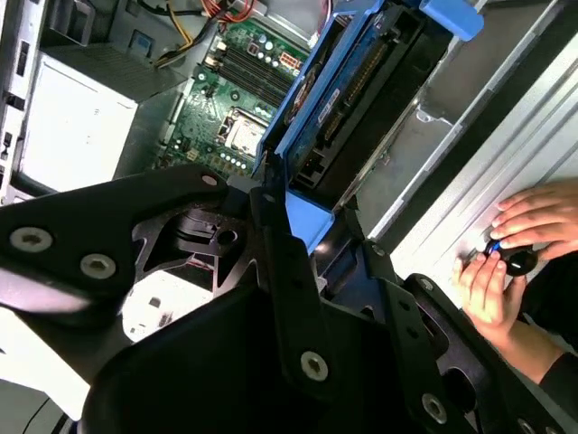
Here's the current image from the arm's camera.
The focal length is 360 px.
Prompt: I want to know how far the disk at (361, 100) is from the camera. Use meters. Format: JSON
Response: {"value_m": 0.130}

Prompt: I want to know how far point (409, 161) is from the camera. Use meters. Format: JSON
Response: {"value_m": 0.379}

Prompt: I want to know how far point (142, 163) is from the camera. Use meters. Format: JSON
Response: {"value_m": 0.413}

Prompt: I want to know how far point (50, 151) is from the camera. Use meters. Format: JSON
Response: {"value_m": 0.312}

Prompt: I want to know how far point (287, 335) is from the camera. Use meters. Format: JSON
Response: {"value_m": 0.067}

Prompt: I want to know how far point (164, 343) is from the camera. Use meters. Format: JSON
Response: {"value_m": 0.063}

